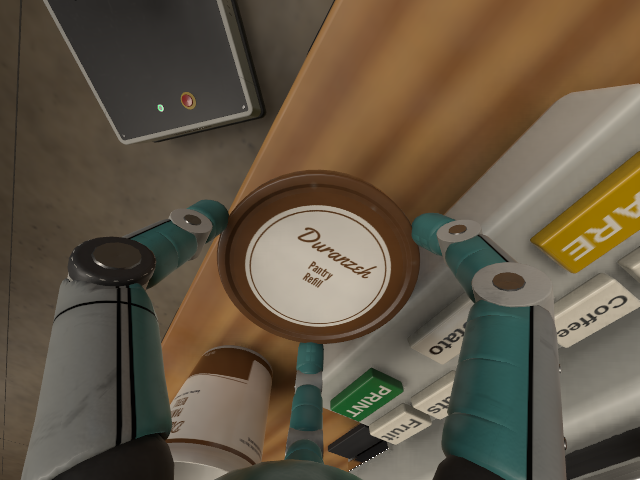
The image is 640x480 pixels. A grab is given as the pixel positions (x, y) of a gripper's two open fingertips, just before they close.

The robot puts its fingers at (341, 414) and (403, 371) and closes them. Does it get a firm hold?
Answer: Yes

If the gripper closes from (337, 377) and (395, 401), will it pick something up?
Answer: Yes

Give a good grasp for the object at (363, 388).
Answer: [[338, 380], [389, 403]]

